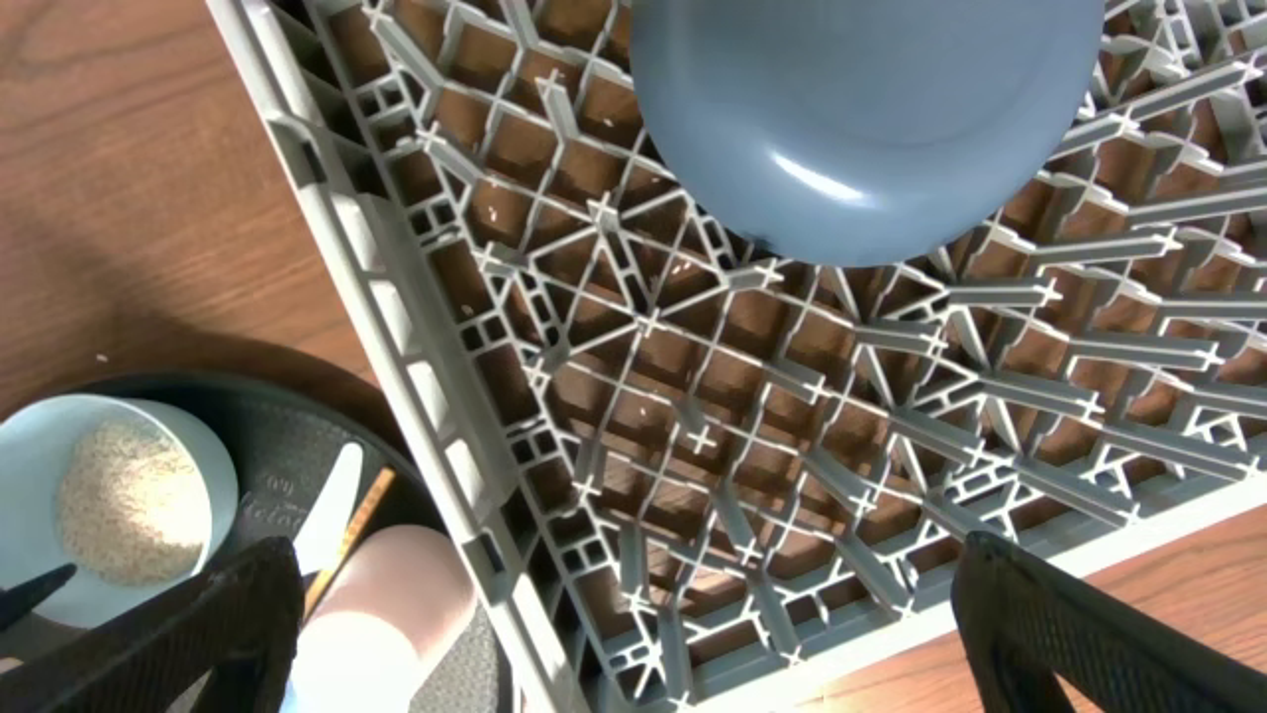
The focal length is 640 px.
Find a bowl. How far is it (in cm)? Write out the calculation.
Location: (856, 119)
Edges: (650, 133), (1064, 133)
Size in pixels = 1064 − 650 = 414 px
True size ≈ 16.6 cm
Depth = focal length × true size / size in pixels = 640 × 16.6 / 414 = 25.7 cm
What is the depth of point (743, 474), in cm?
36.7
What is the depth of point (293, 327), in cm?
36.1
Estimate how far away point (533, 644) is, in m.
0.283
